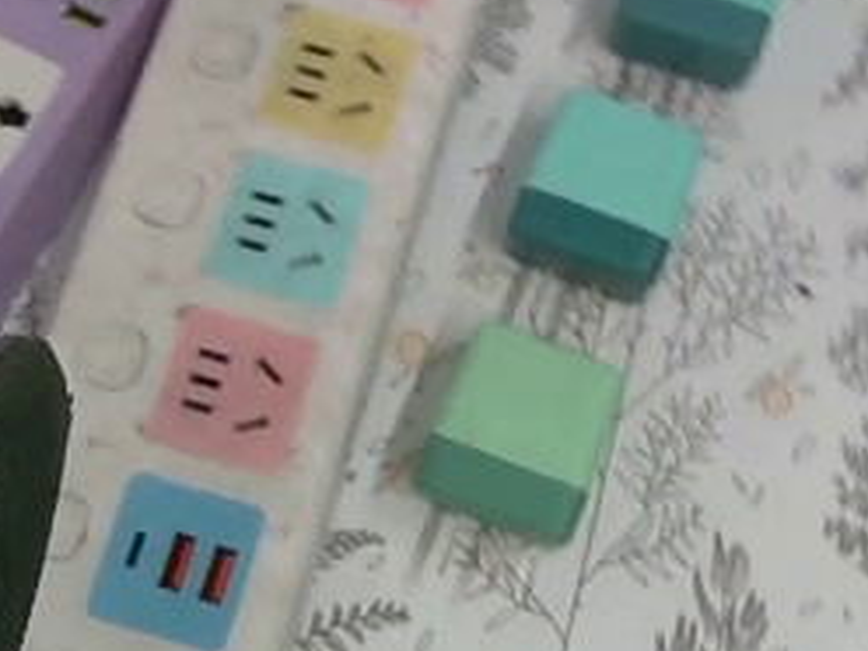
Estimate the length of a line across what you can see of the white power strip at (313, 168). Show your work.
Physical size: about 7.7 cm
Edges: (131, 113), (419, 201)
Size in the image = sqrt((419 - 131)^2 + (201 - 113)^2) = 301 px
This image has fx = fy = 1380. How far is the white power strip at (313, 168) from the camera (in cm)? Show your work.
Distance = focal length * physical size / size in the image = 1380 * 7.7 / 301 = 35.3 cm
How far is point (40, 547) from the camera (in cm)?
14.2
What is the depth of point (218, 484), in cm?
32.5
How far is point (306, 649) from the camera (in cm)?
34.3
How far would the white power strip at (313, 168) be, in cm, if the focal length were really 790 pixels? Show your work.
Distance = focal length * physical size / size in the image = 790 * 7.7 / 301 = 20.2 cm
